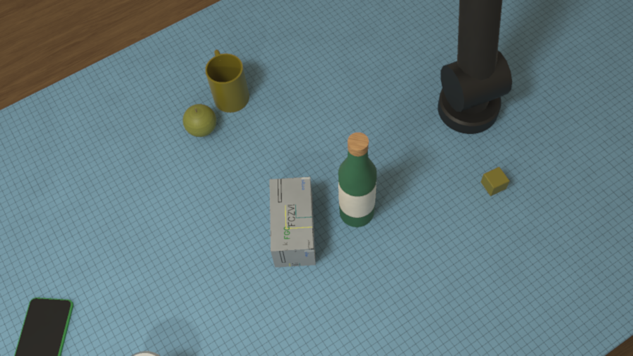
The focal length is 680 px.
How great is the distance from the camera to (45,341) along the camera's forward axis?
42.49 inches

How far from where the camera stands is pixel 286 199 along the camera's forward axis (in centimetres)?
110.9

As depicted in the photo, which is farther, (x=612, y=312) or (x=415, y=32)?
(x=415, y=32)

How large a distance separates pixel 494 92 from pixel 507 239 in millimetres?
248

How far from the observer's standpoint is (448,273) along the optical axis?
1113 mm

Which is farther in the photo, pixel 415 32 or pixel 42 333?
pixel 415 32

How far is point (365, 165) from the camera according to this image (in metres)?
1.01

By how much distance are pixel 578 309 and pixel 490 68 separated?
16.20 inches

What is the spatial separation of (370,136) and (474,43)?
10.28 inches

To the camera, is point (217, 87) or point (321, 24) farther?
point (321, 24)

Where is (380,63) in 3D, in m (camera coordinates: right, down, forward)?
(0.124, -0.223, 1.323)

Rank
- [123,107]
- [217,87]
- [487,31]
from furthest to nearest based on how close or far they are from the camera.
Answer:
[123,107], [217,87], [487,31]

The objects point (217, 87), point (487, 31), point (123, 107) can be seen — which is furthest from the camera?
point (123, 107)

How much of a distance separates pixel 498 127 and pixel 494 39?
208mm

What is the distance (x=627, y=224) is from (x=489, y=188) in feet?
0.77

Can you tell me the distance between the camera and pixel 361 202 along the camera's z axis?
1076mm

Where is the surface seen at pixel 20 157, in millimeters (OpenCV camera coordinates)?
(-546, -38, 1256)

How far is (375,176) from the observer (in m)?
1.04

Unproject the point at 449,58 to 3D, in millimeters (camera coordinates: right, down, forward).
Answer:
(258, -231, 1321)

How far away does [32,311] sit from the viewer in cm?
110.4

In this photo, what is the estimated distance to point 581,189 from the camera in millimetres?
1175

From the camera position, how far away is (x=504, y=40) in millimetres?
1336

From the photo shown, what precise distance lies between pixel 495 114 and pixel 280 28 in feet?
1.52
